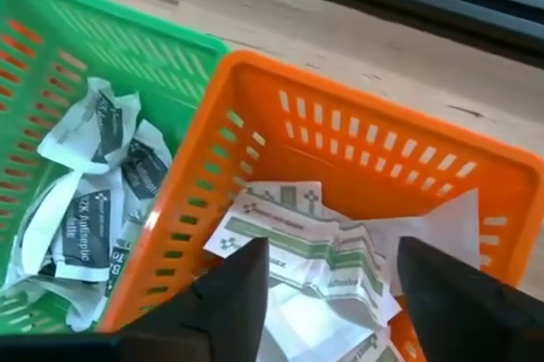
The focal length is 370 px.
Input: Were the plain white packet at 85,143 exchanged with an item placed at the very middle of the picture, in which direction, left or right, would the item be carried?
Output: left
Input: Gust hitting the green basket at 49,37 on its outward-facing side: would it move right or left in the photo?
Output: right
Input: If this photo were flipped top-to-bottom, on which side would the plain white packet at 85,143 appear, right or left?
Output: left
